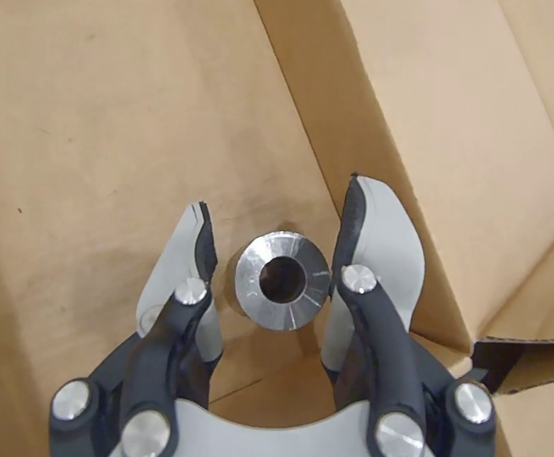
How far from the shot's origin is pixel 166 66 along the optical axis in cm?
17.8

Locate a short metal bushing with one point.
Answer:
(283, 285)

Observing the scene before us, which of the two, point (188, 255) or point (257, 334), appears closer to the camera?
point (188, 255)

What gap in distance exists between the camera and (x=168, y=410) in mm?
64

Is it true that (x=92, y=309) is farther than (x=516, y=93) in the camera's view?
No

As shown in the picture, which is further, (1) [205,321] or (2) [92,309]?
(2) [92,309]

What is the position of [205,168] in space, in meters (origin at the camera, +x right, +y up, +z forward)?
(-0.039, 0.032, 0.180)

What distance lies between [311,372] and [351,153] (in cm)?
10.9

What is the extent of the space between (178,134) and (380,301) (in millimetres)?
140

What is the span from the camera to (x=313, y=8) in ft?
0.467

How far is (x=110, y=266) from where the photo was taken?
0.556ft

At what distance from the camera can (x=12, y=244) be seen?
0.532ft

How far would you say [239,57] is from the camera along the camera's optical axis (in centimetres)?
18.6

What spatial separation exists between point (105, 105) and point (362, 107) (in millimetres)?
130

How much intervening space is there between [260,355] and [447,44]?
19.0 centimetres

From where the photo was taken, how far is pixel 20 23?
0.166 metres

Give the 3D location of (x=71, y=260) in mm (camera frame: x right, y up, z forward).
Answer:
(-101, -16, 166)

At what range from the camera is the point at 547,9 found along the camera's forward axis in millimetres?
236
